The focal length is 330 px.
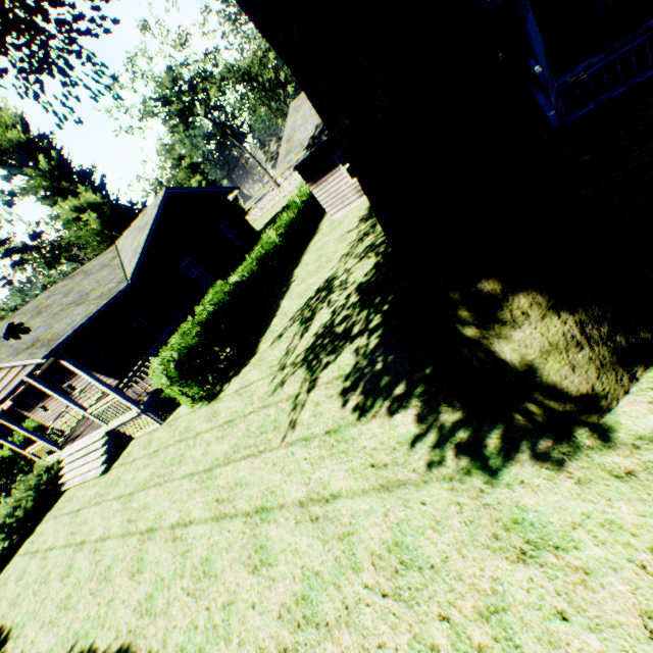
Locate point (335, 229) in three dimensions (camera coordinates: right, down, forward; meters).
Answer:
(0.45, -5.00, 16.77)

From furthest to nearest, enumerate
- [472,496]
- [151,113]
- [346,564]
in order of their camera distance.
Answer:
1. [151,113]
2. [346,564]
3. [472,496]

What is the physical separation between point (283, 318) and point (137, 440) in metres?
7.95

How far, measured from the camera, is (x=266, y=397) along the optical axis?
8.94 metres

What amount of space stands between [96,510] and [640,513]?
1405 cm

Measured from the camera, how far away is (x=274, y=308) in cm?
1395

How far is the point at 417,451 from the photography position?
484 cm

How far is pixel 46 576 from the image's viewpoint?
32.5ft

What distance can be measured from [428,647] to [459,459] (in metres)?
1.95

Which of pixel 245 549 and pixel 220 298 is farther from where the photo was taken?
pixel 220 298

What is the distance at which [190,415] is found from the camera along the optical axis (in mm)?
11578

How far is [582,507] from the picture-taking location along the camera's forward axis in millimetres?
3238

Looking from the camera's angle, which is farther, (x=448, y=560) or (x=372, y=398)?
(x=372, y=398)

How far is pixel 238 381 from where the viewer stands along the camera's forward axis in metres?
11.0

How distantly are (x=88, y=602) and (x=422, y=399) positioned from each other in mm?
9037

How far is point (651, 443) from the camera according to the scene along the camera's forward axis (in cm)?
324

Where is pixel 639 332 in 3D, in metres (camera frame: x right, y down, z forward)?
(3.51, 0.06, 3.66)

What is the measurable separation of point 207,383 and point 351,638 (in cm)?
873

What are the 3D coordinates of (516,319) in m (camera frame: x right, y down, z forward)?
(1.83, -0.06, 3.14)

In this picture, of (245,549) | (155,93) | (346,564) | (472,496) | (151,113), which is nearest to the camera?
(472,496)

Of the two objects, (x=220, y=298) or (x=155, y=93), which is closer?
(x=220, y=298)

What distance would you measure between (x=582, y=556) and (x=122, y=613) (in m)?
8.14

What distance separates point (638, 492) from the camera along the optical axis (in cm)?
306
